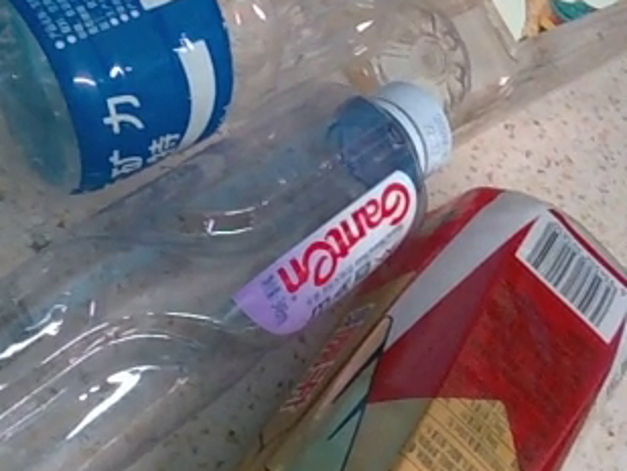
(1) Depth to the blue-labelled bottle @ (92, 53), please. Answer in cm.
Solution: 17.4
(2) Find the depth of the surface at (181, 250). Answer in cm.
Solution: 18.6
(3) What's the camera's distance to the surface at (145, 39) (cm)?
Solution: 18.1
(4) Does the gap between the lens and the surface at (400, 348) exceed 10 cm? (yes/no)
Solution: yes
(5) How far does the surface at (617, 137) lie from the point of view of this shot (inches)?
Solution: 13.2
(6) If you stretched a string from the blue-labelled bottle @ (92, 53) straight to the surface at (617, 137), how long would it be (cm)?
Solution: 23.6
